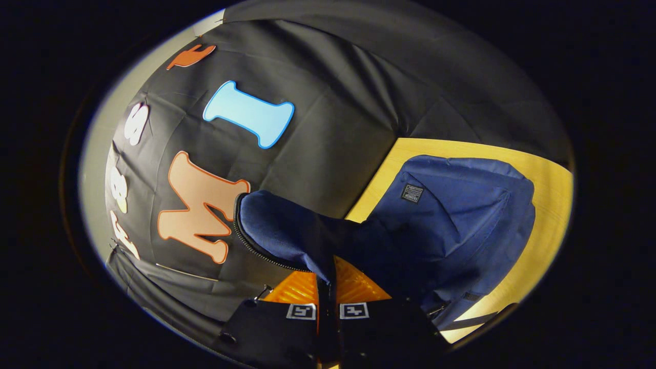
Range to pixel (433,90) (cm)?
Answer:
Roughly 39.3 centimeters.
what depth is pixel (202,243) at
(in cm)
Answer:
Depth: 39.2 centimeters.
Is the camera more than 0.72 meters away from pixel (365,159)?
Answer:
no
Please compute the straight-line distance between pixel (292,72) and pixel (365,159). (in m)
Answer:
It's about 0.399 meters.
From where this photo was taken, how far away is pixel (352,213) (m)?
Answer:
Looks like 0.553 meters.
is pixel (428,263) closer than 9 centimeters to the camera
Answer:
no
